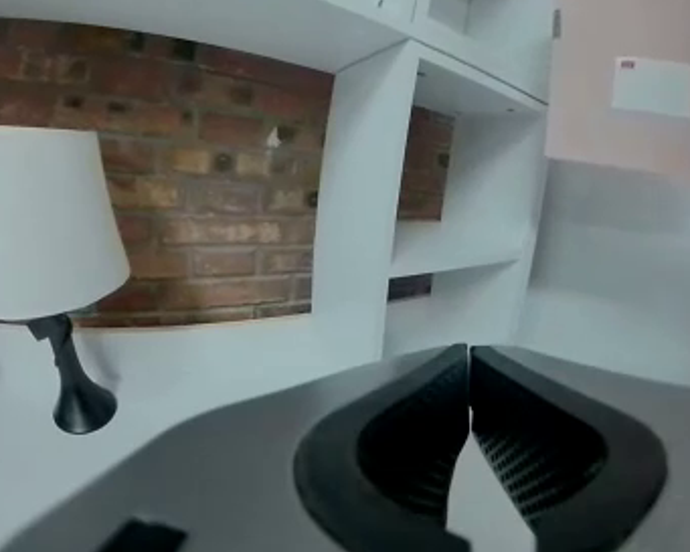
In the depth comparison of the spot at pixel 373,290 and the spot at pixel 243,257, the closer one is the spot at pixel 373,290.
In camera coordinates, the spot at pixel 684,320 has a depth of 12.5 inches.
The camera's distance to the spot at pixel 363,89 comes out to 13.4 inches.
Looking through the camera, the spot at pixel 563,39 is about 7.9 inches away.
